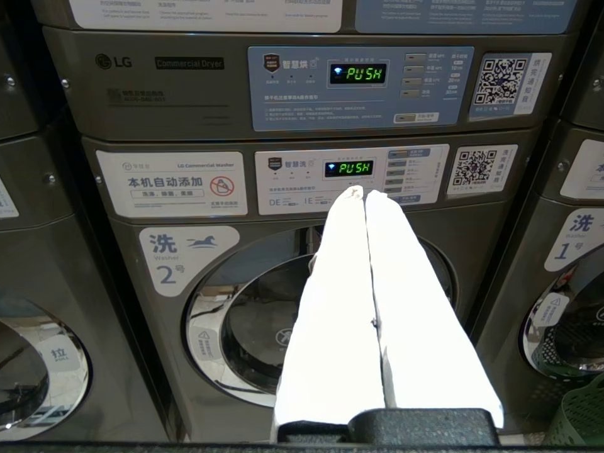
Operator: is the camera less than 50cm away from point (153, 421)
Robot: No
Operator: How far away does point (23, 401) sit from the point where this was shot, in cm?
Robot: 86.7cm
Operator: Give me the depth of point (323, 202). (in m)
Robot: 0.616m
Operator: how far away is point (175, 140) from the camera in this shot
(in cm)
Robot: 53.9cm
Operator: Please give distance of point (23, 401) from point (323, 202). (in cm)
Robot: 75.9cm
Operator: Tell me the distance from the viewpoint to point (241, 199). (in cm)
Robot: 60.1cm
